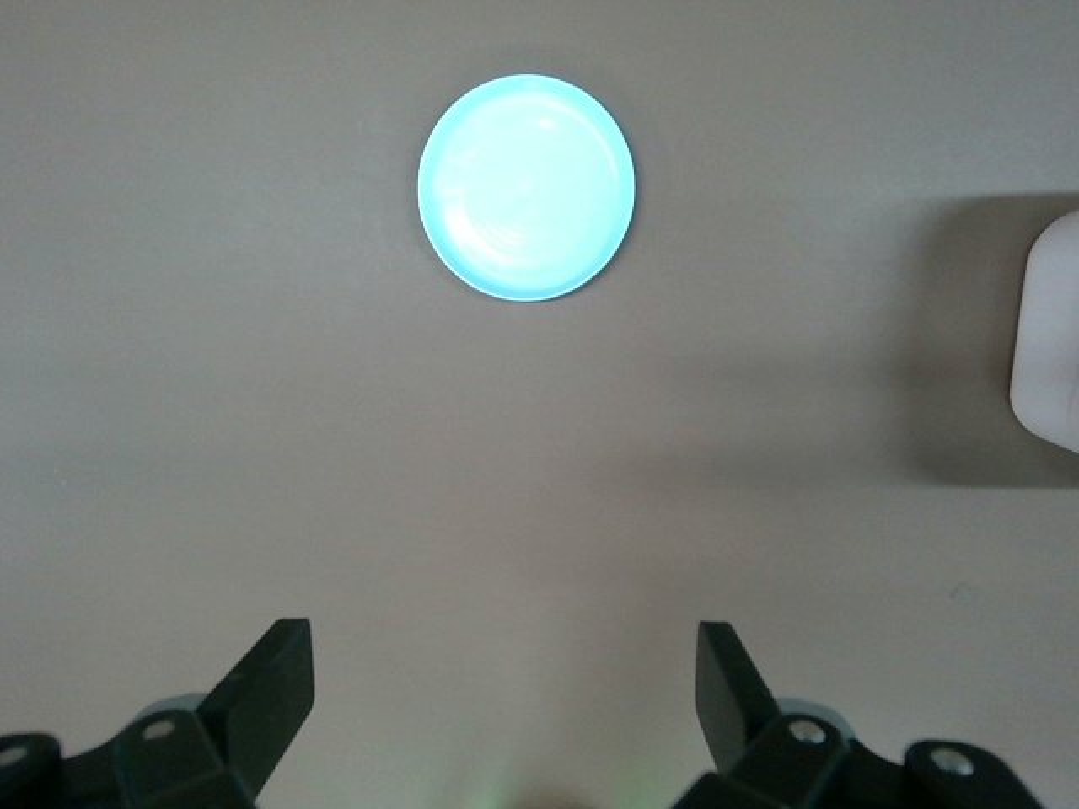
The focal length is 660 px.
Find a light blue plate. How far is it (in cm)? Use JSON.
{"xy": [526, 167], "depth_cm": 56.2}
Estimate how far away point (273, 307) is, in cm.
60.4
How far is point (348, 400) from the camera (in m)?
0.617
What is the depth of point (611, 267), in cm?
58.1
